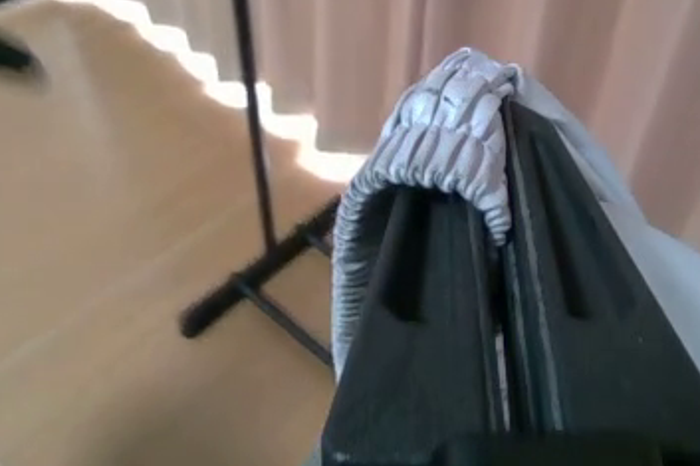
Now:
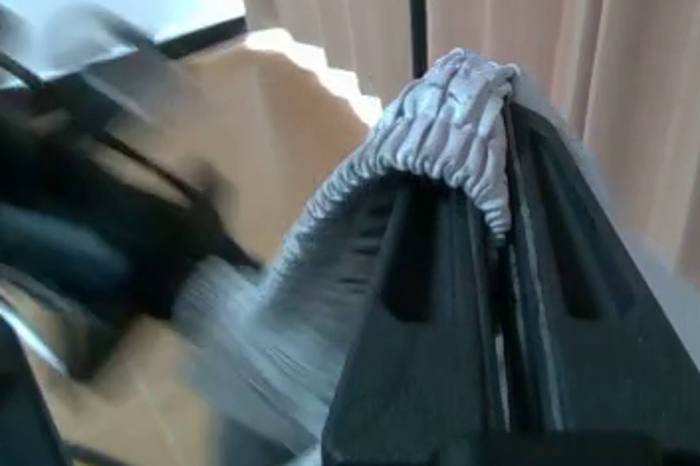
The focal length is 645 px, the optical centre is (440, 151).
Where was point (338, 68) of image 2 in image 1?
[163, 24]
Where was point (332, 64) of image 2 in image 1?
[156, 20]
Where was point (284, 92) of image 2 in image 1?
[102, 47]
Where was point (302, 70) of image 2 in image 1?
[120, 23]
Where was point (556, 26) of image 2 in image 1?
out of view
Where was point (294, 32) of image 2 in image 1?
out of view
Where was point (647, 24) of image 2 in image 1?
out of view
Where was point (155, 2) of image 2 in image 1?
out of view
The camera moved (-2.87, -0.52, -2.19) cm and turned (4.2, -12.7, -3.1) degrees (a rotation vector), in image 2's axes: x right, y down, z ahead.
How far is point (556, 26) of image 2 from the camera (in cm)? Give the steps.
Match in image 1: out of view, so can't triangulate
Estimated depth ≈ 99.6 cm
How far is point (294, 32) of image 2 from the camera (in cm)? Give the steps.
Match in image 1: out of view, so can't triangulate
Estimated depth ≈ 160.1 cm
